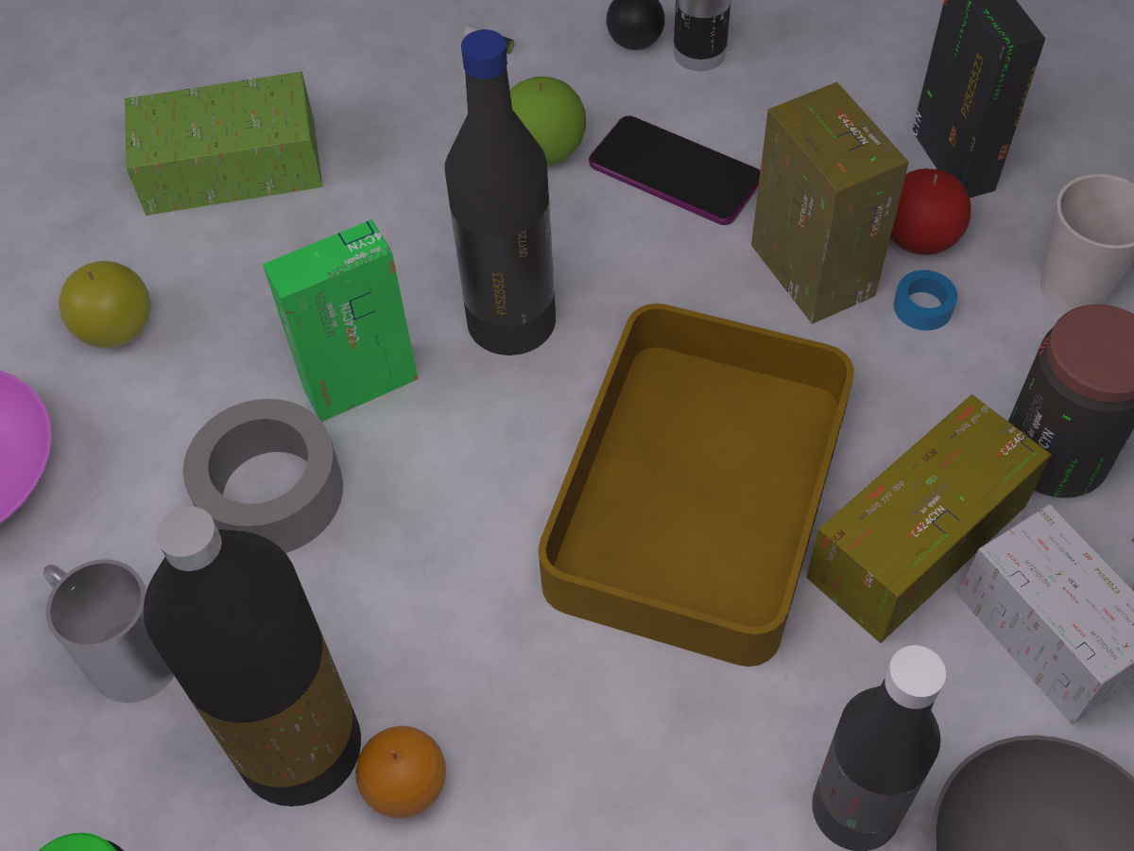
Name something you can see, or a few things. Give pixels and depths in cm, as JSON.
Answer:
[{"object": "phone", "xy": [676, 169], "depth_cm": 126.4}, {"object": "bottle", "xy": [500, 210], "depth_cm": 101.6}]

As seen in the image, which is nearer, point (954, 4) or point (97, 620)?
point (97, 620)

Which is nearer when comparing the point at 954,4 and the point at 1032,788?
the point at 1032,788

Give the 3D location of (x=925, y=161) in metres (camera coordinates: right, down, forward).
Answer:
(0.328, -0.241, 1.272)

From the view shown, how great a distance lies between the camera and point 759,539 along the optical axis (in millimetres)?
1059

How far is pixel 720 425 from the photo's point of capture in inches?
43.98

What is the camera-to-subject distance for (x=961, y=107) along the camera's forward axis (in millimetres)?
1189

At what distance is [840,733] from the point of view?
2.728ft

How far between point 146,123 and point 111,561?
1.515 feet

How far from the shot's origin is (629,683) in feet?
3.286

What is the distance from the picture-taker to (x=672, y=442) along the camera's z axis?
43.67 inches

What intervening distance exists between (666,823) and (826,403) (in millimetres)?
368

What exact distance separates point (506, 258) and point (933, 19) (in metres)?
0.583

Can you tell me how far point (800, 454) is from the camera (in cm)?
110.0

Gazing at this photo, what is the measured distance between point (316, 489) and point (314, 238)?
0.295 m

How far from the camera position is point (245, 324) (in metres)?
1.191

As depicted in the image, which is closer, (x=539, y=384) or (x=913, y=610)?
(x=913, y=610)

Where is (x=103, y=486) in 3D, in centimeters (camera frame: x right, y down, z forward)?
(-36.8, 4.8, 110.6)
